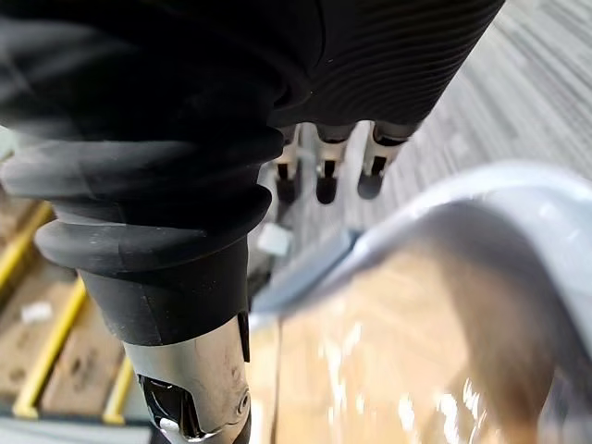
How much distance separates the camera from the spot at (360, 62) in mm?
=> Approximately 68 mm.
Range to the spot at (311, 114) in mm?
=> Maybe 88 mm.
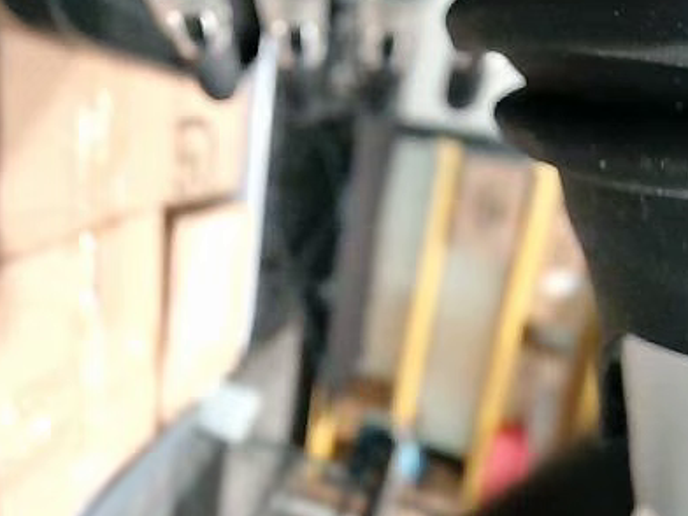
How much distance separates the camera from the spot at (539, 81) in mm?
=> Approximately 71 mm.
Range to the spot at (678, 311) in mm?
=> Maybe 76 mm.
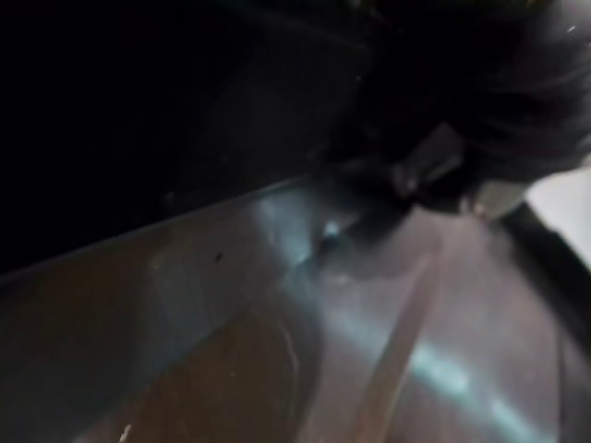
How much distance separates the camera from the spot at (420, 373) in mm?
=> Approximately 122 mm.
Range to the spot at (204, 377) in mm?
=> Maybe 80 mm.
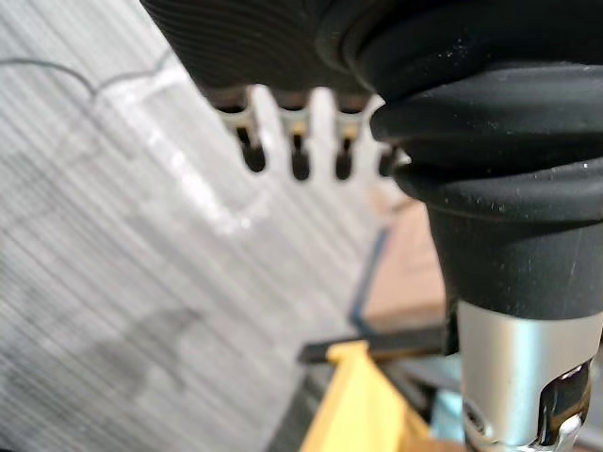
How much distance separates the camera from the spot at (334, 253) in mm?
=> Approximately 901 mm.
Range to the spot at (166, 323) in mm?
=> Maybe 519 mm.
